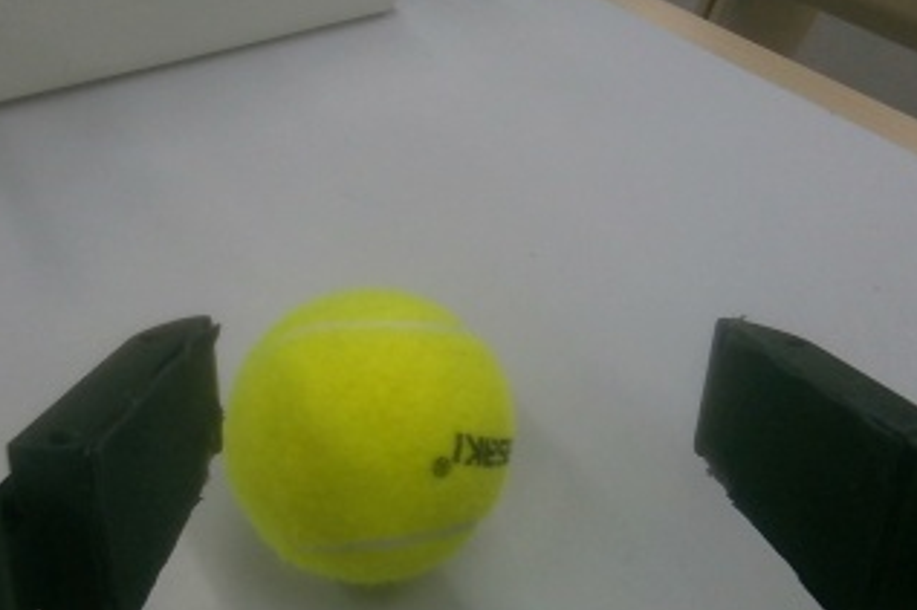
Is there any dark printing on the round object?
Yes, some dark lettering.

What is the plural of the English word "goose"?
Geese

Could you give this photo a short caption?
A bright yellow tennis ball sits on a pale surface between two dark gripper fingers.

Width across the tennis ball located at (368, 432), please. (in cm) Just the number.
6.0

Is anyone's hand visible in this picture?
No, no hand is visible.

